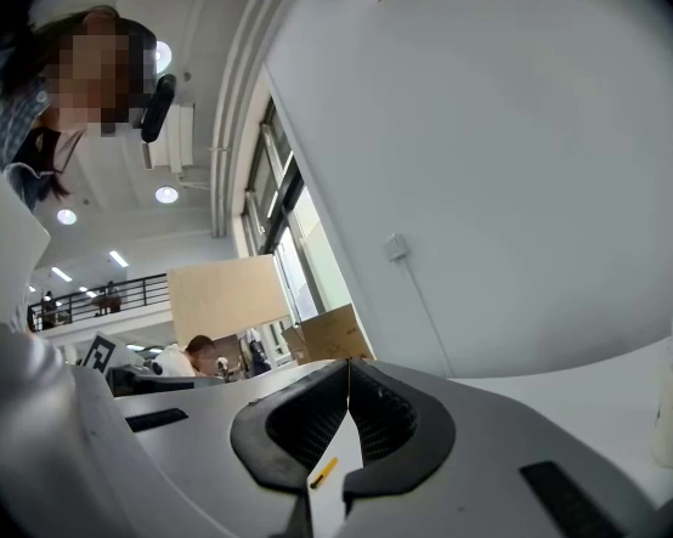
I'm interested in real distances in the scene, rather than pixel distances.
Let me check the distance from the spot at pixel column 475, row 197 to the spot at pixel column 474, row 380. Round it.

53 centimetres

Compute the depth of the spot at pixel column 475, row 197 in camera coordinates. Round it.

42 centimetres

Guess how far the spot at pixel column 276, row 147 is from the lens. Round it.

252 centimetres

Please report the distance between the lens and the spot at pixel column 465, row 317. Round it.

50 centimetres

